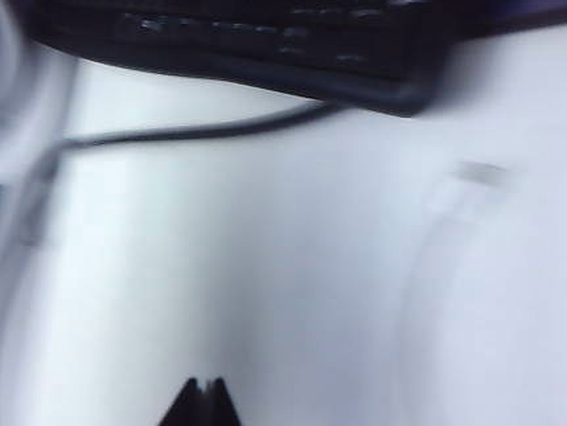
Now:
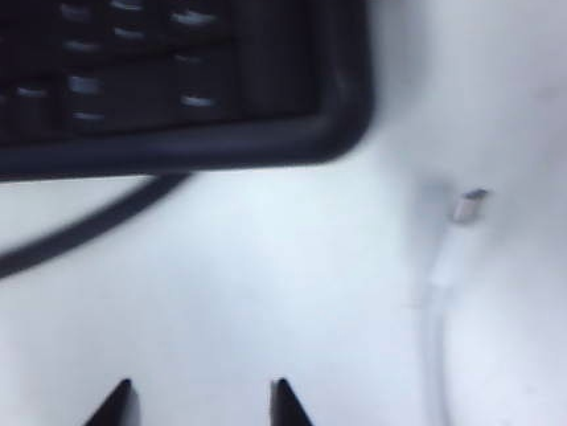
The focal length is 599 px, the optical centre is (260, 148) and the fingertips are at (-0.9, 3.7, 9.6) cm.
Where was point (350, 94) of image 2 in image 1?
[420, 81]
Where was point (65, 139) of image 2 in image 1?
[267, 61]
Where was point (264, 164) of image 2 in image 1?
[367, 106]
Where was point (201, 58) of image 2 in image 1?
[358, 36]
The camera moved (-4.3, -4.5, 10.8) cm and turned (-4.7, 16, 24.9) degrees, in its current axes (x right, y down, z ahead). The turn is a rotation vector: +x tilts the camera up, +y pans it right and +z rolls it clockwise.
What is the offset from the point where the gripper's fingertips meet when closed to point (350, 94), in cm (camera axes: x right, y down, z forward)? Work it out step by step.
Match in image 1: (420, 81)
Lens distortion: small
With the camera's turn undone = (420, 81) rotated by (4.7, -16, -24.9) degrees = (202, 9)
Parallax in x = 202 - 350 = -148 px
Pixels from centre = 202 - 260 = -58 px
Depth = (focal length × move right - pixels from centre × move ahead) / parallax = (599 × (-4.3) - (-58) × 10.8) / (-148) = (-2575.7 - (-626.4)) / (-148) = -1949.3 / (-148) = 13.2 cm
Right of the camera = (x - centre x) × depth / focal length = (350 - 260) × 13.2 / 599 = 2.0 cm
Down from the camera = (y - centre y) × depth / focal length = (94 - 148) × 13.2 / 599 = -1.2 cm
Offset = (right, down, depth) - fingertips = (2.0, -1.2, 13.2) - (-0.9, 3.7, 9.6) = (2.9, -4.9, 3.6) cm
Between the fingers? no
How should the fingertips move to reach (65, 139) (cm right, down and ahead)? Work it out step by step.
Match in image 1: (267, 61)
Lens distortion: small
With the camera's turn undone = (267, 61) rotated by (4.7, -16, -24.9) degrees = (48, 49)
Parallax in y = 49 - 139 = -90 px
Pixels from centre = 49 - 148 = -99 px
Depth = (focal length × move down - pixels from centre × move ahead) / parallax = (599 × (-4.5) - (-99) × 10.8) / (-90) = (-2695.5 - (-1069.2)) / (-90) = -1626.3 / (-90) = 18.1 cm
Right of the camera = (x - centre x) × depth / focal length = (65 - 260) × 18.1 / 599 = -5.9 cm
Down from the camera = (y - centre y) × depth / focal length = (139 - 148) × 18.1 / 599 = -0.3 cm
Offset = (right, down, depth) - fingertips = (-5.9, -0.3, 18.1) - (-0.9, 3.7, 9.6) = (-5.0, -4.0, 8.5) cm
Between the fingers? no
